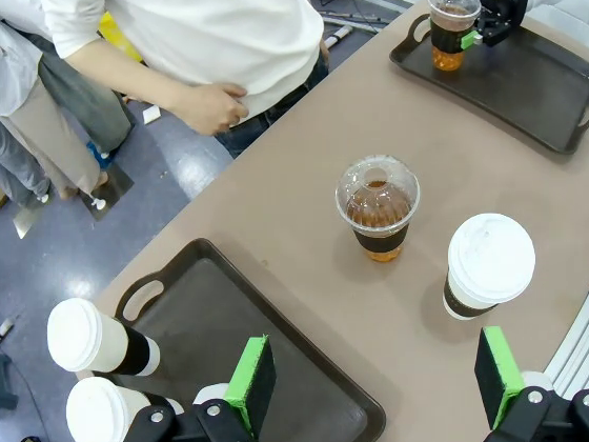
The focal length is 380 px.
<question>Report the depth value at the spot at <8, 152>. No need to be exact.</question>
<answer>170 centimeters</answer>
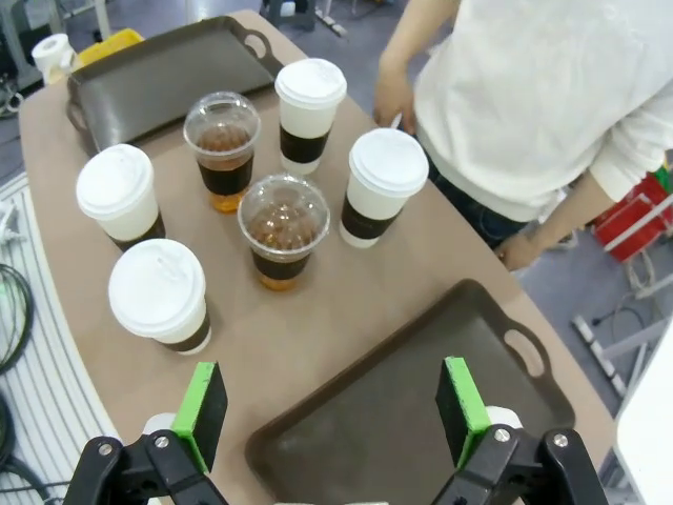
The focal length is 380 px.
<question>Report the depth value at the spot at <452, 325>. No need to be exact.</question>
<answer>51 centimeters</answer>
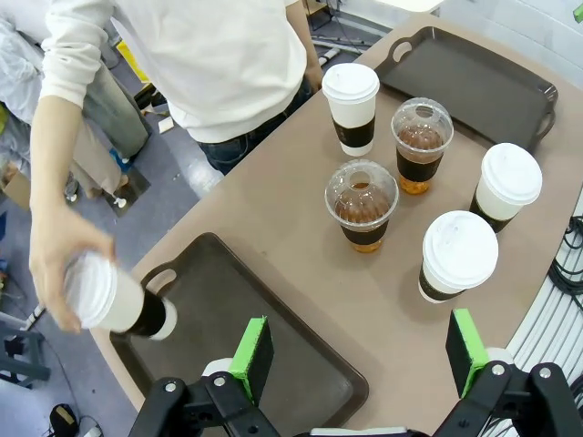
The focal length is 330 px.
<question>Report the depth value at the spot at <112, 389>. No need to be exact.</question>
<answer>134 centimeters</answer>
